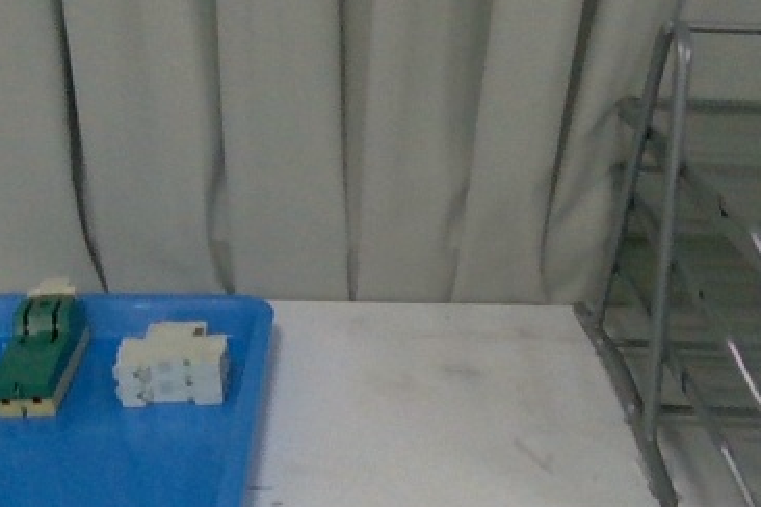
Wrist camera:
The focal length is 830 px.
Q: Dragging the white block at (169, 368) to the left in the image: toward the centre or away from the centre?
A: away from the centre
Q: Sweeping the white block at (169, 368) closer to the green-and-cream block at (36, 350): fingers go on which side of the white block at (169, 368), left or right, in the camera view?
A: right
